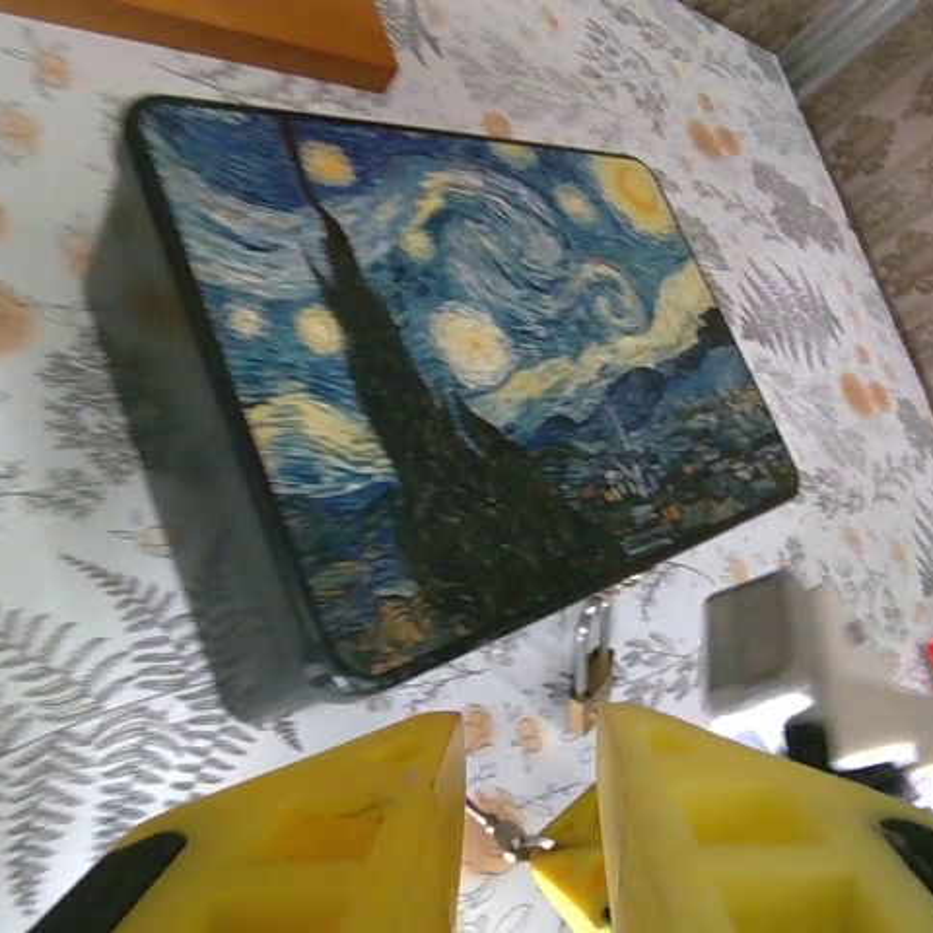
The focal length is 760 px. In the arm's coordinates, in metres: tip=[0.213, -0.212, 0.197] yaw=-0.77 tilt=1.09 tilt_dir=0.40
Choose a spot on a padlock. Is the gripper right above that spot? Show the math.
Padlock: pixel (591, 652)
Going straight down, the gripper lands at: (163, 827)
Offset right in the image ≈ 0.151 m
Offset up in the image ≈ 0.070 m
Image right, in the arm's axes = (cos(yaw), sin(yaw)) = (cos(-0.77), sin(-0.77)) = (0.718, -0.696)
Image up, in the arm's axes = (-sin(yaw), cos(yaw)) = (0.696, 0.718)
Move = offset right * image right + offset up * image up = 0.151 * (0.718, -0.696) + 0.070 * (0.696, 0.718) = (0.157, -0.055) m
Target = tip + move = (0.213, -0.212) + (0.157, -0.055) = (0.370, -0.267) m
Length of the move = sqrt(0.157^2 + (-0.055)^2) = 0.166 m
Lined up (within 0.02 m)? 0.166 >= 0.02, so no
